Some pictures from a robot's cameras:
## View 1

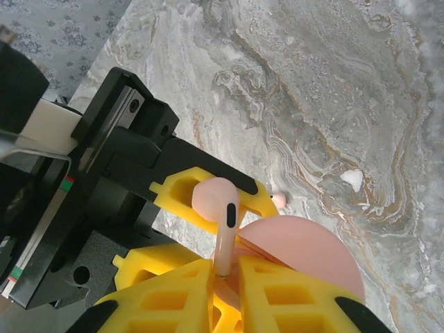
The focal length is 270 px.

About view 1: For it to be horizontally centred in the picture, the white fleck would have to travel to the left.
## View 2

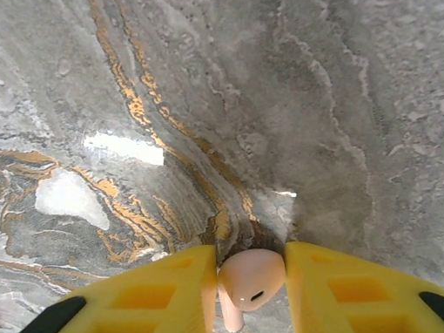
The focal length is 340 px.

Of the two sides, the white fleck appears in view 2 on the left.
